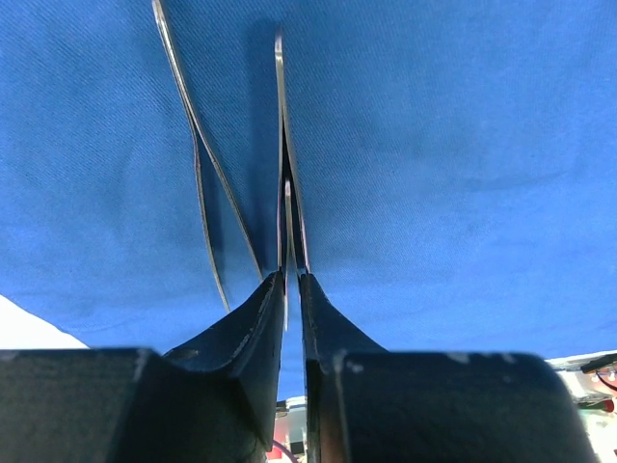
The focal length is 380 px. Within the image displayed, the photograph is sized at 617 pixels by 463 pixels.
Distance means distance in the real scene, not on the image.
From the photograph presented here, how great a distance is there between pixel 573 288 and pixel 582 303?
3.7 cm

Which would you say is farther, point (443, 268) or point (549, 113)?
point (443, 268)

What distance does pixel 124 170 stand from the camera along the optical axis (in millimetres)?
101

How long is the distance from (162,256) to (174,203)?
0.030 m

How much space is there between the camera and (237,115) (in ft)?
0.305

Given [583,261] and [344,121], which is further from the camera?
[583,261]

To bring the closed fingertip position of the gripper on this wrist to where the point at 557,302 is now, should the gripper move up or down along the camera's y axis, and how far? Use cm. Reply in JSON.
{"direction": "down", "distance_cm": 2.5}

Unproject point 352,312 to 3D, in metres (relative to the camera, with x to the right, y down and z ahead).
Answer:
(0.024, 0.040, 0.201)

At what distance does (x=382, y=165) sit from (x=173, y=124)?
0.060 metres

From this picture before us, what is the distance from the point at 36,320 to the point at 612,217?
0.251 meters

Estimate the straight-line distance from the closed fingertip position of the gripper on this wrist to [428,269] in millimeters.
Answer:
66

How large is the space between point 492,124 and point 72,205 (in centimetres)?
12.2

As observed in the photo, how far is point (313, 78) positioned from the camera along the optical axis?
88 mm

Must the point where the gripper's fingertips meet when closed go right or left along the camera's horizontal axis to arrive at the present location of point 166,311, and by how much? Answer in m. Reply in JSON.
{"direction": "left", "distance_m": 0.058}

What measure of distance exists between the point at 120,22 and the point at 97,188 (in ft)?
0.158

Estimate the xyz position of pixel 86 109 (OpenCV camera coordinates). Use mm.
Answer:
(-50, -29, 85)

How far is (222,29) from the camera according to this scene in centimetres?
7.6

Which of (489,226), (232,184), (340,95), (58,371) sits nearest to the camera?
(58,371)

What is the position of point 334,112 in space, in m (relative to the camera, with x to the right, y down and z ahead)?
(0.007, -0.031, 0.096)

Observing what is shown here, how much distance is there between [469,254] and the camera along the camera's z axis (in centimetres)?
16.8

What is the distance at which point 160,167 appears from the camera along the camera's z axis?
0.334ft

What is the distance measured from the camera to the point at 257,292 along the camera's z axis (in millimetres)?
118

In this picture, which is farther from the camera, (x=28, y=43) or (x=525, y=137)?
(x=525, y=137)

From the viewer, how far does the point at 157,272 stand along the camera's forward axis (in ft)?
0.467

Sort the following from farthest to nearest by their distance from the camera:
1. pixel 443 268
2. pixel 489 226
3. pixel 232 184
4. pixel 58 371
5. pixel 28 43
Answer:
pixel 443 268 > pixel 489 226 > pixel 232 184 > pixel 28 43 > pixel 58 371

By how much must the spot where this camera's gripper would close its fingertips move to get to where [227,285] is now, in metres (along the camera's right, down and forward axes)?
(-0.028, 0.003, 0.009)

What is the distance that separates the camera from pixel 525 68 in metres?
0.093
